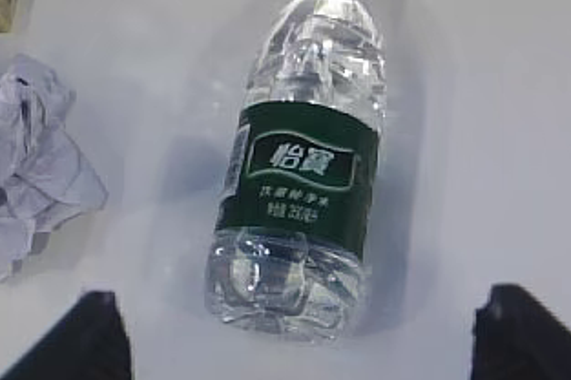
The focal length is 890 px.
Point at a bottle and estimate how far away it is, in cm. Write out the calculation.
Pixel: (285, 271)
Opposite edges: (239, 128), (377, 142)
Span in pixels = sqrt((377 - 239)^2 + (142 - 128)^2) = 139 px
Actual span ≈ 5.6 cm
Distance = focal length * actual span / span in pixels = 890 * 5.6 / 139 = 35.9 cm
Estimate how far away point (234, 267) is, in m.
0.333
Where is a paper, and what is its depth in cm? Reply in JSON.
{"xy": [10, 178], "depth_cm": 37.6}
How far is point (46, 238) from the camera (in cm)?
41.0
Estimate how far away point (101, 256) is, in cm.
40.2
